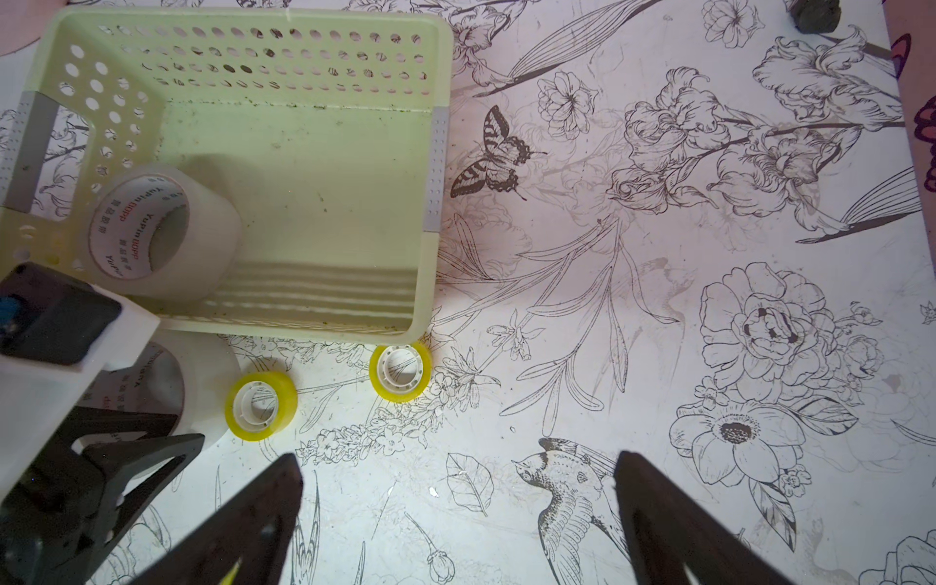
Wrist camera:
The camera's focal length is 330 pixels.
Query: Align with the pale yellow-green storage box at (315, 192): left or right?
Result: Left.
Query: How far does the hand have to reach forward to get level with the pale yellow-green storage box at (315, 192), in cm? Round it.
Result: Around 23 cm.
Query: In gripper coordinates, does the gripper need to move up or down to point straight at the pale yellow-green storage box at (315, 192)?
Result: Up.
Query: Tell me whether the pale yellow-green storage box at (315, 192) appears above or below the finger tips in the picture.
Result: Above.
